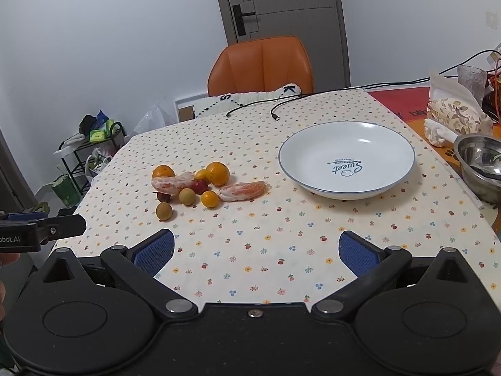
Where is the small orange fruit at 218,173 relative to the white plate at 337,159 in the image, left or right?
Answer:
Left
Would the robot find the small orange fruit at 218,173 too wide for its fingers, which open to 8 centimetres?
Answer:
Nope
